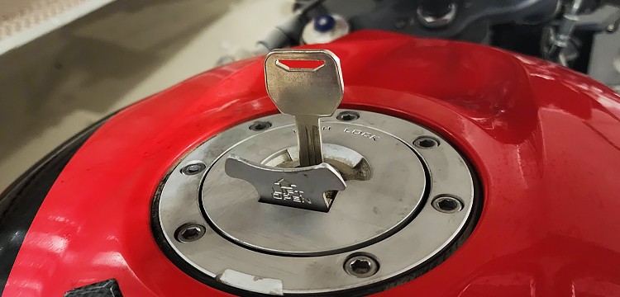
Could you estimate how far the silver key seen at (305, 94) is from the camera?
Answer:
Approximately 30.0 centimeters
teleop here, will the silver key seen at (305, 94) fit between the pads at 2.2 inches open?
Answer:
Yes
